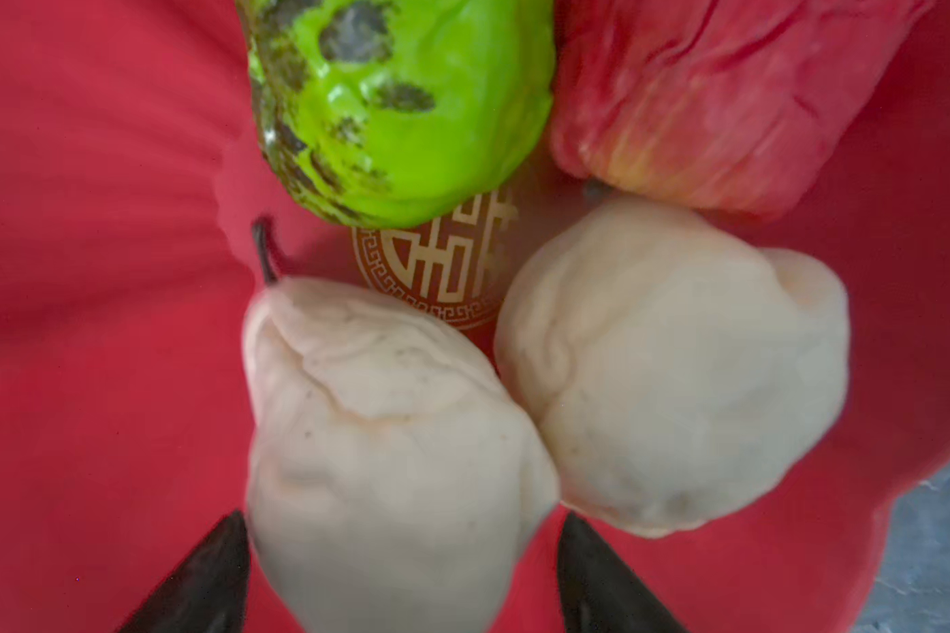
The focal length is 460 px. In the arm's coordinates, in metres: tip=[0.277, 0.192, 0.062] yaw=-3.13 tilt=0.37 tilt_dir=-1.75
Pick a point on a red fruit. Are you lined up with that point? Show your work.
Red fruit: pixel (737, 32)
Going straight down, the gripper lands at: (402, 537)
Error right in the picture: about 0.056 m
Error up in the picture: about 0.089 m
Picture right, in the arm's axes = (cos(yaw), sin(yaw)) = (cos(-3.13), sin(-3.13)) = (-1.000, -0.012)
Picture up, in the arm's axes = (-sin(yaw), cos(yaw)) = (0.012, -1.000)
Move = error right * picture right + error up * picture up = 0.056 * (-1.000, -0.012) + 0.089 * (0.012, -1.000) = (-0.055, -0.090) m
New position = tip + move = (0.277, 0.192) + (-0.055, -0.090) = (0.222, 0.102) m
Length of the move = sqrt((-0.055)^2 + (-0.090)^2) = 0.105 m
Lined up (within 0.02 m)? 0.105 >= 0.02, so no
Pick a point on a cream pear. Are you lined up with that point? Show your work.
Cream pear: pixel (383, 448)
Going straight down, the gripper lands at: (402, 537)
Error right in the picture: about -0.004 m
Error up in the picture: about 0.023 m
Picture right, in the arm's axes = (cos(yaw), sin(yaw)) = (cos(-3.13), sin(-3.13)) = (-1.000, -0.012)
Picture up, in the arm's axes = (-sin(yaw), cos(yaw)) = (0.012, -1.000)
Move = error right * picture right + error up * picture up = -0.004 * (-1.000, -0.012) + 0.023 * (0.012, -1.000) = (0.004, -0.023) m
New position = tip + move = (0.277, 0.192) + (0.004, -0.023) = (0.281, 0.169) m
Length of the move = sqrt(0.004^2 + (-0.023)^2) = 0.023 m
Lined up (within 0.02 m)? 0.023 >= 0.02, so no
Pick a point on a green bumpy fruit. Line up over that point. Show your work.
Green bumpy fruit: pixel (397, 43)
Going straight down, the gripper lands at: (402, 537)
Error right in the picture: about -0.001 m
Error up in the picture: about 0.084 m
Picture right, in the arm's axes = (cos(yaw), sin(yaw)) = (cos(-3.13), sin(-3.13)) = (-1.000, -0.012)
Picture up, in the arm's axes = (-sin(yaw), cos(yaw)) = (0.012, -1.000)
Move = error right * picture right + error up * picture up = -0.001 * (-1.000, -0.012) + 0.084 * (0.012, -1.000) = (0.002, -0.084) m
New position = tip + move = (0.277, 0.192) + (0.002, -0.084) = (0.279, 0.108) m
Length of the move = sqrt(0.002^2 + (-0.084)^2) = 0.084 m
Lined up before moving (within 0.02 m)? 0.084 >= 0.02, so no
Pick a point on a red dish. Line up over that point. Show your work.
Red dish: pixel (28, 221)
Going straight down, the gripper lands at: (402, 537)
Error right in the picture: about -0.082 m
Error up in the picture: about 0.061 m
Picture right, in the arm's axes = (cos(yaw), sin(yaw)) = (cos(-3.13), sin(-3.13)) = (-1.000, -0.012)
Picture up, in the arm's axes = (-sin(yaw), cos(yaw)) = (0.012, -1.000)
Move = error right * picture right + error up * picture up = -0.082 * (-1.000, -0.012) + 0.061 * (0.012, -1.000) = (0.083, -0.060) m
New position = tip + move = (0.277, 0.192) + (0.083, -0.060) = (0.360, 0.132) m
Length of the move = sqrt(0.083^2 + (-0.060)^2) = 0.102 m
Lined up before moving (within 0.02 m)? 0.102 >= 0.02, so no
